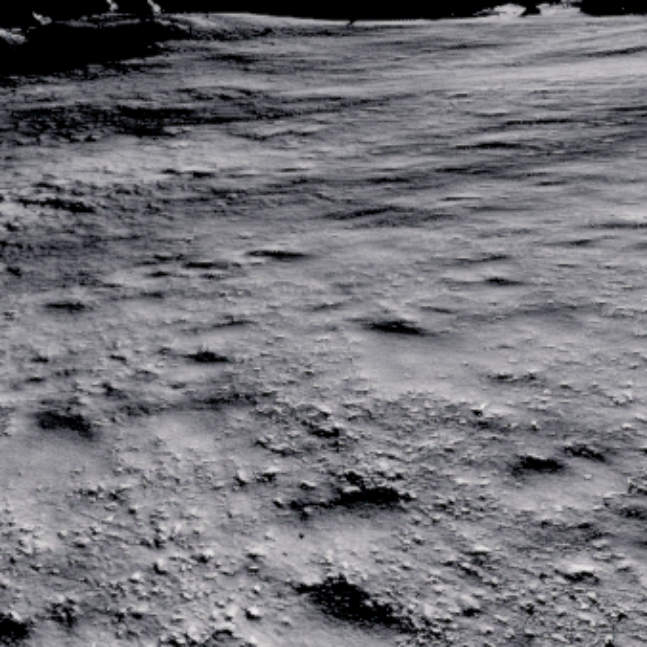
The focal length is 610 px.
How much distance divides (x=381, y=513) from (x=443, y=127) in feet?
64.3

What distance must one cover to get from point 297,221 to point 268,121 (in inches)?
649

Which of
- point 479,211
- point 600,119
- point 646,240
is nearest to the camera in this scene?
point 646,240

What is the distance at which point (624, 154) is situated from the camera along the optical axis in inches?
606

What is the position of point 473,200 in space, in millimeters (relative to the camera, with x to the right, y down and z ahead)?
(2916, -2512, 13267)

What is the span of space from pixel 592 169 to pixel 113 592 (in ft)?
44.3

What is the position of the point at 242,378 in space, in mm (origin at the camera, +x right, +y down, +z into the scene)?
(-958, 619, 6937)

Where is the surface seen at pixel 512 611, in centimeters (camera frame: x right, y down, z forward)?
(108, 171, 389)

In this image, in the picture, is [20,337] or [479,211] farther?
[479,211]

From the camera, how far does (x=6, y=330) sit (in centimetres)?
913

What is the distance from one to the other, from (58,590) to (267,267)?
724cm

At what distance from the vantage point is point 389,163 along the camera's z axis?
705 inches

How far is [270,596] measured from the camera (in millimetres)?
4040

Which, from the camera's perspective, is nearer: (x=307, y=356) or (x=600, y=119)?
(x=307, y=356)

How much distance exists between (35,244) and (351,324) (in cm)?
937

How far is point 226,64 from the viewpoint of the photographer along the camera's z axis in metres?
48.6

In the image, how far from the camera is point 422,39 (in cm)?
5937

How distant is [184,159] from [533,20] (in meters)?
69.8

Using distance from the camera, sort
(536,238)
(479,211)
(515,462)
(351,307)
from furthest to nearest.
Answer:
(479,211), (536,238), (351,307), (515,462)

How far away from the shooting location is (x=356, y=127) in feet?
79.6

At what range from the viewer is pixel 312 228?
12.8m

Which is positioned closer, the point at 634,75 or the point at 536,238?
the point at 536,238

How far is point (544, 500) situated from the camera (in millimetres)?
4781
